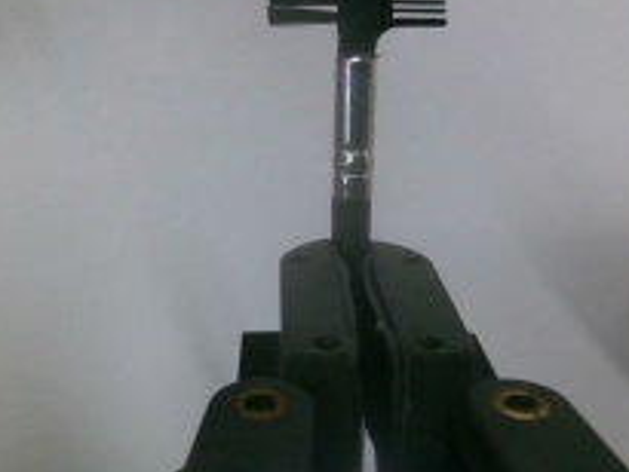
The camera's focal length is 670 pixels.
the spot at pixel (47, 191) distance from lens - 26.4 centimeters
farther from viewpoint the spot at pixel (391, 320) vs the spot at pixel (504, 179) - The spot at pixel (504, 179)
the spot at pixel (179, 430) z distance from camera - 20.5 centimeters
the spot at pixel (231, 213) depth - 25.3 centimeters
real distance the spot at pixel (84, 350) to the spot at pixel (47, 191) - 7.6 centimeters
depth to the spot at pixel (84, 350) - 22.3 centimeters
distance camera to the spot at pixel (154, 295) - 23.4 centimeters
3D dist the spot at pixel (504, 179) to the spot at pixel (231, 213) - 10.4 centimeters
